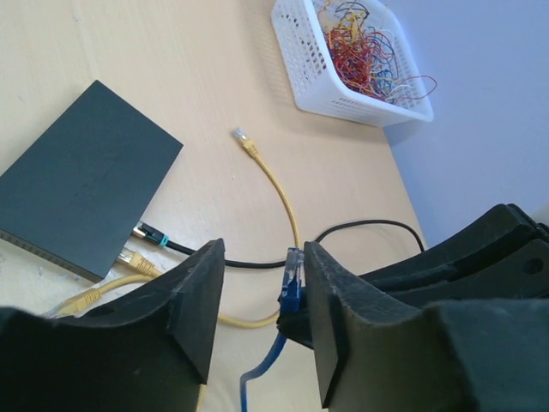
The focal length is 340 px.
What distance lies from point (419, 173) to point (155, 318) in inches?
30.16

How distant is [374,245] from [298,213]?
7.16 inches

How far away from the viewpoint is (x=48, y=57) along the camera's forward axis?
0.313 meters

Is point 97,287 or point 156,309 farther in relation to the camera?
point 97,287

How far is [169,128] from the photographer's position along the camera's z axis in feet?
1.238

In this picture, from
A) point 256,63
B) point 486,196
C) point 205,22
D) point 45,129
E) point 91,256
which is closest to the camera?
point 91,256

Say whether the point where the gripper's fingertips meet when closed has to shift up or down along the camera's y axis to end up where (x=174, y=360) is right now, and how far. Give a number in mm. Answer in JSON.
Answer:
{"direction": "down", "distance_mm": 24}

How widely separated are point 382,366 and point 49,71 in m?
0.376

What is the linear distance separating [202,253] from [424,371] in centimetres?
9.5

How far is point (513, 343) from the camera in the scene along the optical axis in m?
0.031

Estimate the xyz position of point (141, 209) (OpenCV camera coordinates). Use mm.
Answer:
(-122, -2, 301)

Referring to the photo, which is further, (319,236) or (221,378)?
(319,236)

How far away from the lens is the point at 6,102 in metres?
0.279

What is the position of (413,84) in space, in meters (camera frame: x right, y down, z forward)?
(0.286, -0.266, 0.702)

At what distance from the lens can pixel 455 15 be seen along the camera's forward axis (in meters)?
0.656

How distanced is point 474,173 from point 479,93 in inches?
6.18

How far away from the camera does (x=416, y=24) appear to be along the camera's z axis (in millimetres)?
707

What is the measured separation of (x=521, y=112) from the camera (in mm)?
607

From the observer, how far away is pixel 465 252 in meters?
0.154

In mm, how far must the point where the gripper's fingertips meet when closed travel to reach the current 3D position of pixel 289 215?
315

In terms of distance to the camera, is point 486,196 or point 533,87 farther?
point 486,196

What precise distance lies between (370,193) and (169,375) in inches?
22.93

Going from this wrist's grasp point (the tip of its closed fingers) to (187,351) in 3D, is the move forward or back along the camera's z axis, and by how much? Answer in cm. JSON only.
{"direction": "back", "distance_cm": 4.7}

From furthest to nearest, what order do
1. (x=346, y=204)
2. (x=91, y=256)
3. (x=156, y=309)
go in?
(x=346, y=204)
(x=91, y=256)
(x=156, y=309)

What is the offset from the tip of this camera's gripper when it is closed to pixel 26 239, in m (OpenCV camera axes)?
(-0.175, 0.005, 0.090)

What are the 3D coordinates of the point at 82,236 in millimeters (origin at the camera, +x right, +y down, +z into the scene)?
(-154, 20, 263)

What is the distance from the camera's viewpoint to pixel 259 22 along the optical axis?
562mm
